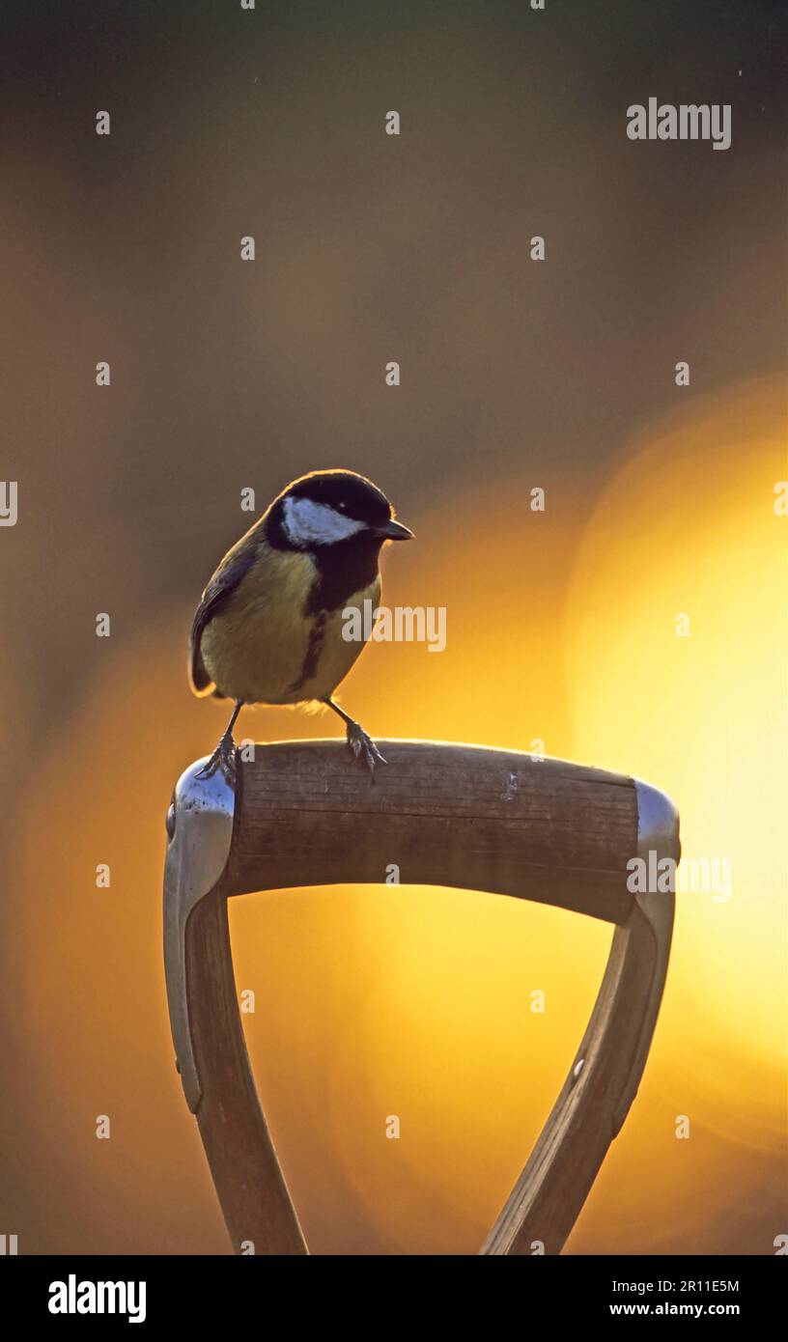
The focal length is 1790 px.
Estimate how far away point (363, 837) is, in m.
0.361
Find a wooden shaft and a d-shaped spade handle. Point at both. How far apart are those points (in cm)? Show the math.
Wooden shaft: pixel (436, 822), depth ≈ 36.0 cm
D-shaped spade handle: pixel (426, 846), depth ≈ 36.1 cm
Offset across the image ≈ 0.5 cm
Depth offset = 36.1 - 36.0 = 0.1 cm
Distance = sqrt(offset across the image^2 + depth offset^2) = sqrt(0.5^2 + 0.1^2) = 0.5 cm
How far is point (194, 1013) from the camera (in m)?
0.354
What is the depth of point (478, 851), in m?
0.360
